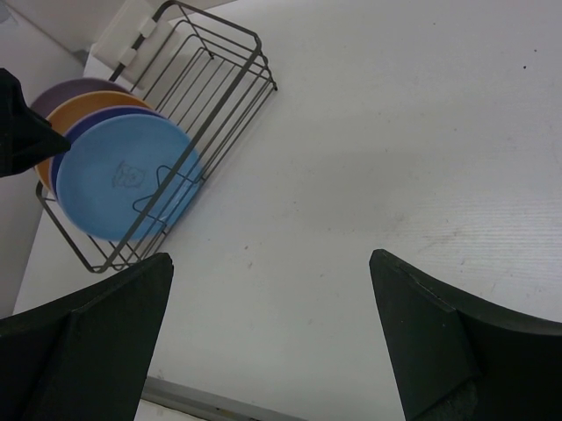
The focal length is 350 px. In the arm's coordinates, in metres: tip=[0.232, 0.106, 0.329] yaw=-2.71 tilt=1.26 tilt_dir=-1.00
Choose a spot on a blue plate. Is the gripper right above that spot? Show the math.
Blue plate: pixel (114, 166)
Where the gripper would land: (386, 310)
Error right in the image ≈ -0.312 m
Error up in the image ≈ 0.192 m
Image right, in the arm's axes = (cos(yaw), sin(yaw)) = (cos(-2.71), sin(-2.71)) = (-0.908, -0.418)
Image up, in the arm's axes = (-sin(yaw), cos(yaw)) = (0.418, -0.908)
Move = error right · image right + error up · image up = -0.312 · (-0.908, -0.418) + 0.192 · (0.418, -0.908) = (0.364, -0.044) m
Target = tip + move = (0.232, 0.106) + (0.364, -0.044) = (0.596, 0.062) m
Length of the move = √(0.364² + (-0.044)²) = 0.367 m
Lined up (within 0.02 m)? 0.367 ≥ 0.02, so no
